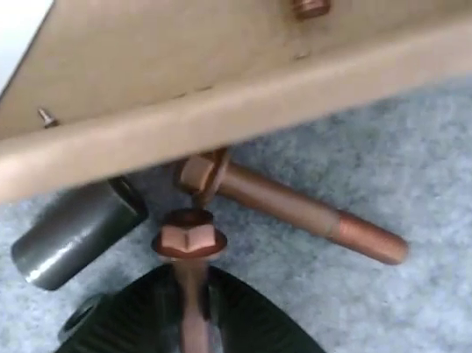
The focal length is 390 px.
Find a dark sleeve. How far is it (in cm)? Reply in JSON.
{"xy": [77, 231], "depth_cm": 10.2}
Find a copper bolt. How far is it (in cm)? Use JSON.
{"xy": [193, 336], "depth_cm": 11.5}
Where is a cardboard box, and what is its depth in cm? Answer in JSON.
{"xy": [196, 123], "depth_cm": 4.5}
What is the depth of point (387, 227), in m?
0.126
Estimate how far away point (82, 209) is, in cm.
10.1
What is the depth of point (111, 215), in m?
0.102
